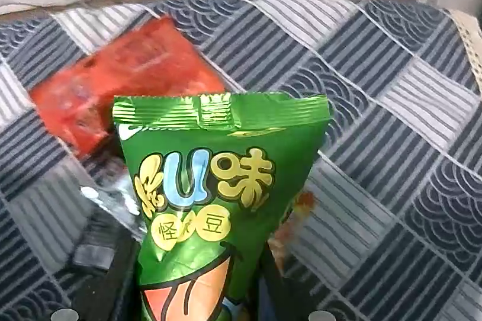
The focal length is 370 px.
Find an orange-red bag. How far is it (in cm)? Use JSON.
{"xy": [150, 60], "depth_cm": 30.5}
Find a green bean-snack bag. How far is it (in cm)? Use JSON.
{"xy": [219, 167], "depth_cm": 10.3}
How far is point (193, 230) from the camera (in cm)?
9.3
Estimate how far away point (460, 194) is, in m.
0.231
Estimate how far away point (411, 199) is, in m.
0.245
